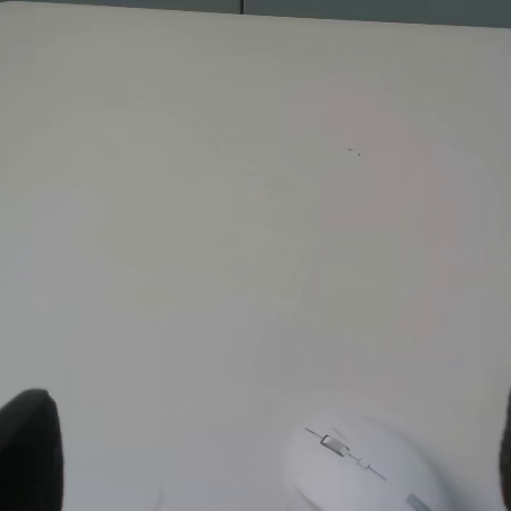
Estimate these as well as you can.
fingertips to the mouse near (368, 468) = 9.7 inches
